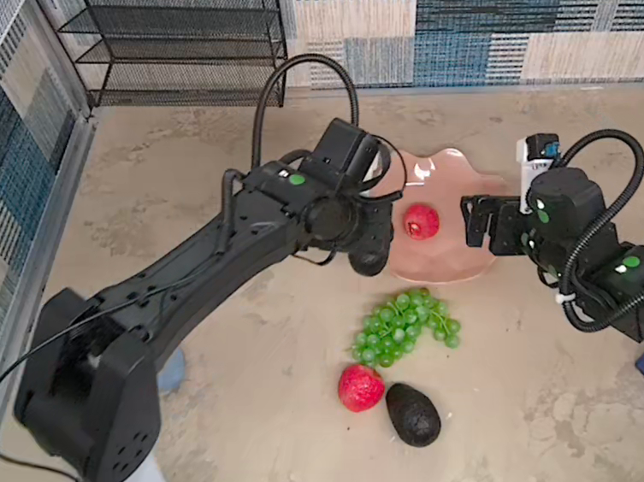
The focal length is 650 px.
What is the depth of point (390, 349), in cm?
88.5
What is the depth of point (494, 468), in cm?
81.9
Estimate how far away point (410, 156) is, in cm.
105.8
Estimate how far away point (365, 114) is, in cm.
120.5
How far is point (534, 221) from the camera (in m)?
0.736
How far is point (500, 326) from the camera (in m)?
0.933
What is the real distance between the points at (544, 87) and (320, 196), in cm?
79.2
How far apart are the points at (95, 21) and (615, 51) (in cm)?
93.6
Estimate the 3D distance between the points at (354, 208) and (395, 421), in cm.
29.7
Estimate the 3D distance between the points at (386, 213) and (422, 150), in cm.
37.6
